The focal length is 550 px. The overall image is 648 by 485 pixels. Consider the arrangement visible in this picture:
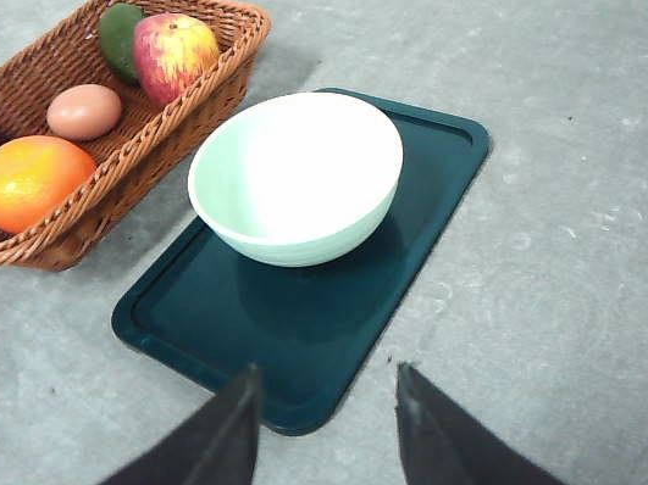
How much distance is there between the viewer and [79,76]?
0.507 m

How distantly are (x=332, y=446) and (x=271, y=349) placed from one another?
0.068 metres

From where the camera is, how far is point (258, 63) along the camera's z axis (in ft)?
1.719

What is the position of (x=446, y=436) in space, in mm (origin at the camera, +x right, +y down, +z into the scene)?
(20, 32, 89)

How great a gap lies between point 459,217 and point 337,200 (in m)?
0.084

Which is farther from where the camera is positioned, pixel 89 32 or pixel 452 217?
pixel 89 32

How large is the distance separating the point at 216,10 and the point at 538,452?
41.9cm

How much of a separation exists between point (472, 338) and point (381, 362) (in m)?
0.055

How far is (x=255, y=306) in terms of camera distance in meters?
0.348

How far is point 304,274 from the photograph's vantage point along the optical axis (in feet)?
1.177

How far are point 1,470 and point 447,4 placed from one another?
521mm

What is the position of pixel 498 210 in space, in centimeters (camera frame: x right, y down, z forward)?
(11.8, -2.2, 37.2)

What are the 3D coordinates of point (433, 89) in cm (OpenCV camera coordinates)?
(9.1, -12.7, 46.2)

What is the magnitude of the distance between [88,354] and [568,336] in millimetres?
287

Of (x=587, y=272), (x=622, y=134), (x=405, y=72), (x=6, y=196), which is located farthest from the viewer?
(x=405, y=72)

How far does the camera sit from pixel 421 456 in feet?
0.323

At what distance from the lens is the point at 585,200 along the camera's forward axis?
36.7 cm

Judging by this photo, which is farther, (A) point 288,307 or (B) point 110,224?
(B) point 110,224

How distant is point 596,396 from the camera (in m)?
0.286

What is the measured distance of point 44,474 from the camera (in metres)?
0.303

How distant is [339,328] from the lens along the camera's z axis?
32.9 cm

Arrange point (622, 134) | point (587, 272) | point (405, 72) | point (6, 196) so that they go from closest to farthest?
1. point (587, 272)
2. point (6, 196)
3. point (622, 134)
4. point (405, 72)

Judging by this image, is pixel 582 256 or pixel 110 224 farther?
pixel 110 224
